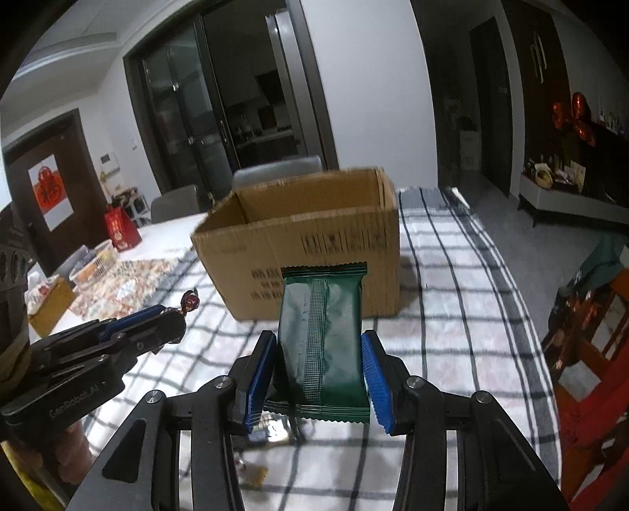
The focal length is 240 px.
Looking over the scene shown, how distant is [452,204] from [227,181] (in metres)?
1.67

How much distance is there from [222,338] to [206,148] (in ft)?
5.75

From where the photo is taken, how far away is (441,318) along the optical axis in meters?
0.27

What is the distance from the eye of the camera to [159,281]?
49.8 centimetres

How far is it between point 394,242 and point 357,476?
8.82 inches

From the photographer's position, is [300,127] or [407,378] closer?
[407,378]

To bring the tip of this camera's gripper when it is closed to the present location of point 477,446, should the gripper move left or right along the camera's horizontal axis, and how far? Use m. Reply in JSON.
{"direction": "right", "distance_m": 0.047}

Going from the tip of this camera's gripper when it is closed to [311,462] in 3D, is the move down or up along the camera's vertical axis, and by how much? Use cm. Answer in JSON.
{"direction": "down", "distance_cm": 14.1}

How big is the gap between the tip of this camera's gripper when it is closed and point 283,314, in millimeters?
24

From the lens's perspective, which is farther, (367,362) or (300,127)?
(300,127)

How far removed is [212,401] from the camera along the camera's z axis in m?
0.07

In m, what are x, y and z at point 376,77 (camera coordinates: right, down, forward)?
(0.311, -1.023, 0.956)

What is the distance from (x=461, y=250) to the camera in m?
0.37

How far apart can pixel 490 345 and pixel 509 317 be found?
5.8cm

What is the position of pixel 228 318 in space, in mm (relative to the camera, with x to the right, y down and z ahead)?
(-138, 74, 353)

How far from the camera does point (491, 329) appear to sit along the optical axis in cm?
23.7

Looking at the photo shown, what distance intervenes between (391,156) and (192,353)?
53.30 inches

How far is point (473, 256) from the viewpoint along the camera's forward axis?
13.69 inches

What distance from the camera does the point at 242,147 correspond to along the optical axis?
3.22 m

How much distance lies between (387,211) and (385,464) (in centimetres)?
23.0

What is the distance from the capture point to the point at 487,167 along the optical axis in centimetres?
237.3

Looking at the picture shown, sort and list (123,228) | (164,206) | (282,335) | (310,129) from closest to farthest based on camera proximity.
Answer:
(282,335)
(123,228)
(164,206)
(310,129)

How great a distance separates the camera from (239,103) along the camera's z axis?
2.99m

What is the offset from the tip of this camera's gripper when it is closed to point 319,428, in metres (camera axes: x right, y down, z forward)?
(0.001, 0.118, 0.073)

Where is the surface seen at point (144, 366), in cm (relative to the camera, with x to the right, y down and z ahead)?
(-27.9, 15.4, 29.5)

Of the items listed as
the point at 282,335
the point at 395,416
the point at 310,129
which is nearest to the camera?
the point at 395,416

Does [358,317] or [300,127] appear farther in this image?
[300,127]
